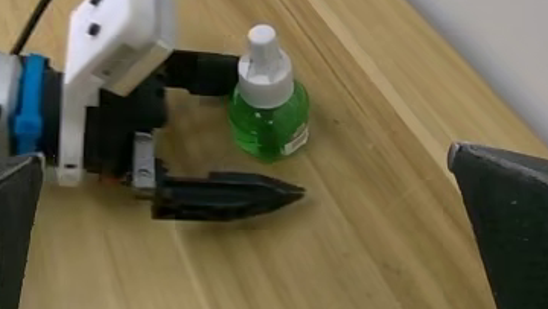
- the white pointed cap est. width (inches): 1.0
- the white pointed cap camera depth (inches): 11.3
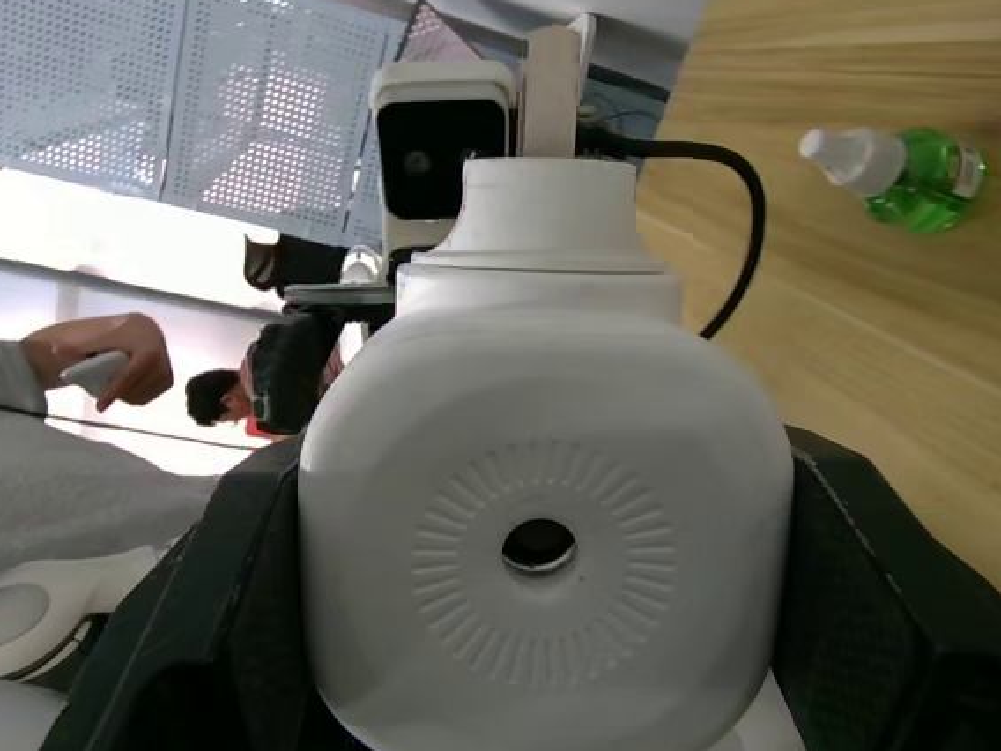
- the new bottle est. width (inches): 1.5
- the white pointed cap camera depth (inches): 12.0
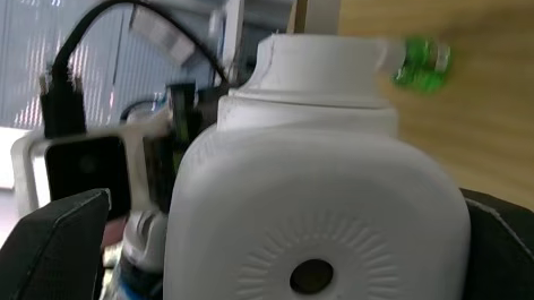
- the small green bottle est. width (inches): 1.3
- the small green bottle camera depth (inches): 13.2
